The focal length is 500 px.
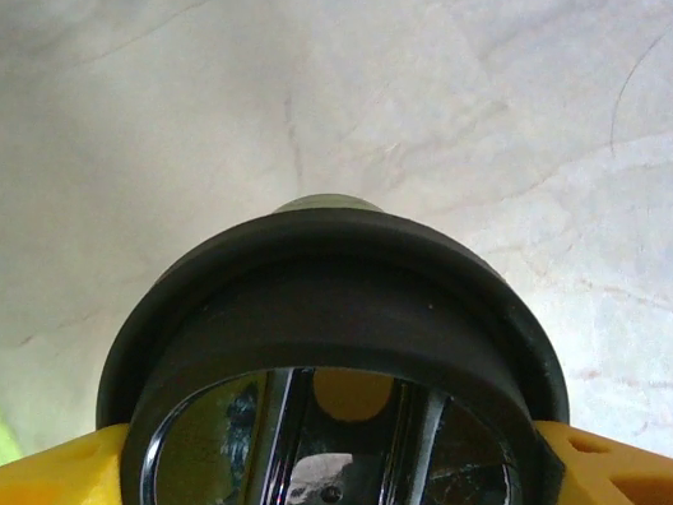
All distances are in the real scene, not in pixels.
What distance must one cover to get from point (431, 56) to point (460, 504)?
0.177 meters

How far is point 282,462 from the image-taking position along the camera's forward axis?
84 millimetres

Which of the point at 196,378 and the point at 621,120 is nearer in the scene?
the point at 196,378

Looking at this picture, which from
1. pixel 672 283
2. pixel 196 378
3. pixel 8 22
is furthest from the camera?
pixel 672 283

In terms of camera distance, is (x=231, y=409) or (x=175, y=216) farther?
(x=175, y=216)

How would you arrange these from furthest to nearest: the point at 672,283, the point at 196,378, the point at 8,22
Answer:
1. the point at 672,283
2. the point at 8,22
3. the point at 196,378

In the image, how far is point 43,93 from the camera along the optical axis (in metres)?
0.211

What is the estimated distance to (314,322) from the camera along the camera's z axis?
73 millimetres

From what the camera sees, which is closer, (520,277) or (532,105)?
(532,105)

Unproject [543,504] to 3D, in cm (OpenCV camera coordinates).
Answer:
(3.4, 4.1, 8.0)

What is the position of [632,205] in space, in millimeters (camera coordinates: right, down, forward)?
(135, -21, 230)

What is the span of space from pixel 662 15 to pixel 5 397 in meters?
0.356

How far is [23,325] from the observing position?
0.805 feet

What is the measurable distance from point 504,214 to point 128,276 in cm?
17.9

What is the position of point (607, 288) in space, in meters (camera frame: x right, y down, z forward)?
(0.131, 0.018, 0.243)

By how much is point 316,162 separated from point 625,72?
0.442ft

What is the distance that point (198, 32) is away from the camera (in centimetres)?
20.4

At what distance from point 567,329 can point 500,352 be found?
0.183m

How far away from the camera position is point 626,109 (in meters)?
0.217

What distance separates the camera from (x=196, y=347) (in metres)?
0.075

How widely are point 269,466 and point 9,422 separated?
0.830 feet

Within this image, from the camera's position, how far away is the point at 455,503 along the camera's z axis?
84 millimetres

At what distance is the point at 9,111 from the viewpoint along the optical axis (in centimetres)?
21.3
